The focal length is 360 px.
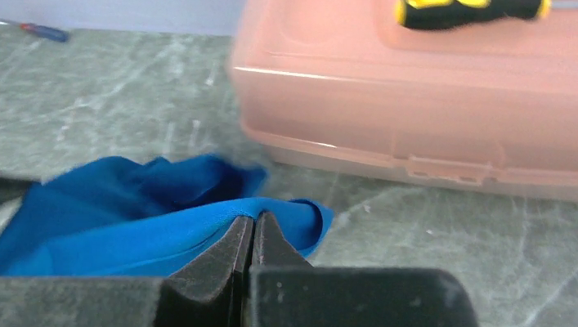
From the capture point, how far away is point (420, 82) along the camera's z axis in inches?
10.78

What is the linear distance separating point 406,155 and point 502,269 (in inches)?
7.36

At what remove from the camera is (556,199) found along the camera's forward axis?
42.0 centimetres

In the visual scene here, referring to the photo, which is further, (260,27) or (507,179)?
(507,179)

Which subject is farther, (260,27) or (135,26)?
(135,26)

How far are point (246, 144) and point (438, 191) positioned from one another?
0.260 metres

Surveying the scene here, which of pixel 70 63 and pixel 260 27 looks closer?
pixel 260 27

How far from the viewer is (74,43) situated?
0.624 m

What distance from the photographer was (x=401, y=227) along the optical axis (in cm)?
43.6

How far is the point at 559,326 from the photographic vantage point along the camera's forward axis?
379 mm

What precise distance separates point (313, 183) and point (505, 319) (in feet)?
0.855

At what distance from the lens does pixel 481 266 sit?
409 mm

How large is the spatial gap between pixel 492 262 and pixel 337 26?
12.47 inches

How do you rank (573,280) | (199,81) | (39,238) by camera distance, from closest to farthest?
(39,238) → (573,280) → (199,81)

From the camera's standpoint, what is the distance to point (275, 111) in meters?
0.341

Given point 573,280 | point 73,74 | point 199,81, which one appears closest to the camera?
point 573,280

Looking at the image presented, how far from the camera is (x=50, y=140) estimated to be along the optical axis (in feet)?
1.807

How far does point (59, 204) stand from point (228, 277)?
0.929 ft

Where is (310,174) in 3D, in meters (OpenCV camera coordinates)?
(0.028, 0.015, 0.477)

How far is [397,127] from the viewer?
323 mm

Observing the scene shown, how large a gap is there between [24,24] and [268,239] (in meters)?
0.781

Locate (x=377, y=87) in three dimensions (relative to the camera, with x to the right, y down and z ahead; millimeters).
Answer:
(69, -60, 284)

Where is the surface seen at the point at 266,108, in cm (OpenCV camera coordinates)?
(-2.2, -5.3, 34.1)
